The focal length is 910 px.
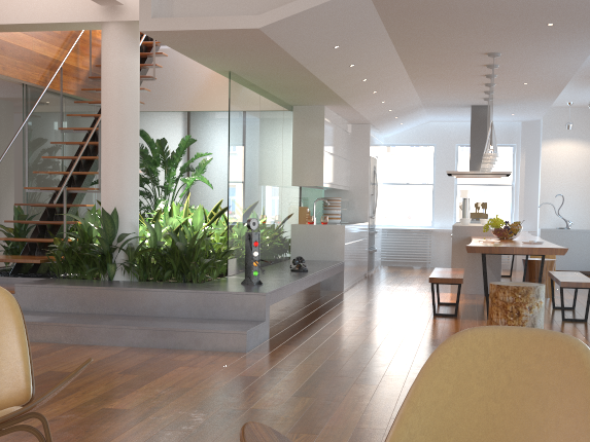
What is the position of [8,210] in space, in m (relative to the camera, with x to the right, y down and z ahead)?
(-3.78, -0.14, 12.04)

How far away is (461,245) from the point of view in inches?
439

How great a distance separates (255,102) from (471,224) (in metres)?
3.91

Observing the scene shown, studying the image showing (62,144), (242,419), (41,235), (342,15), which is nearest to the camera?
(242,419)

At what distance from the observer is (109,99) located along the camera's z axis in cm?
784

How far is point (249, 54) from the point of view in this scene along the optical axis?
7.56m

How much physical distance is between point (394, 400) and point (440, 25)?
3.75m

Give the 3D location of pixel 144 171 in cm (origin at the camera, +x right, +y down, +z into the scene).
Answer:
(-186, -61, 1132)

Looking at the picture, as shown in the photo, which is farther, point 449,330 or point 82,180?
point 82,180

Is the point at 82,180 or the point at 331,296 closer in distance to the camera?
the point at 82,180

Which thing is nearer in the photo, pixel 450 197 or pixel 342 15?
pixel 342 15

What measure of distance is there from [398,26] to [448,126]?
856cm

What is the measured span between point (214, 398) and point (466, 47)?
4.95 meters

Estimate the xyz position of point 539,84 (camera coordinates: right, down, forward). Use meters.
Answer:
(2.90, -1.62, 11.03)

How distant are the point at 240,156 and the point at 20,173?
5.23m

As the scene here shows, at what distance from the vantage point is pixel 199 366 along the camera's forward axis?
5799mm

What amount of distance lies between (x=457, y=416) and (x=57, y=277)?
6602 mm

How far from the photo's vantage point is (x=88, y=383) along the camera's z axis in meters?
5.17

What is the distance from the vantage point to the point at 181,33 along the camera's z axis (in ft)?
21.8

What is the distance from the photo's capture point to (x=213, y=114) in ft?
40.0

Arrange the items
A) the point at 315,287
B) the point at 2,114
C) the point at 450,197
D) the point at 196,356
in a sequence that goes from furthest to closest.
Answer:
the point at 450,197, the point at 2,114, the point at 315,287, the point at 196,356

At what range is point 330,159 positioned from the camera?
11716 mm

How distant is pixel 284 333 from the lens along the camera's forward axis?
24.2ft
